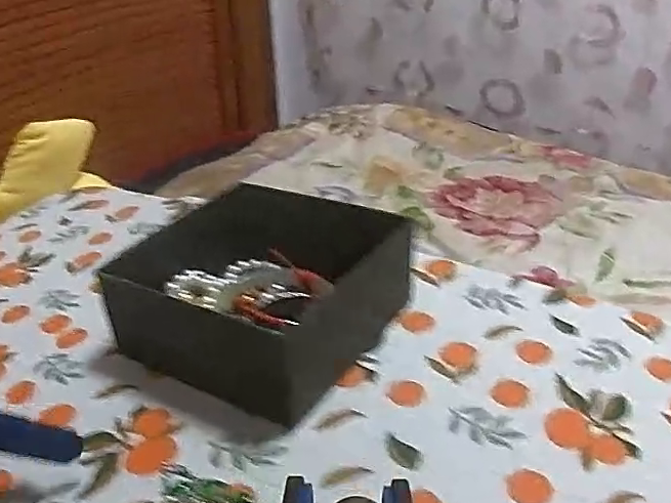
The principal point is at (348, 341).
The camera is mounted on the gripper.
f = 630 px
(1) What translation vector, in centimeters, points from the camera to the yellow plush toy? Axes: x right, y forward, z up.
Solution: (-36.7, 68.5, 22.5)
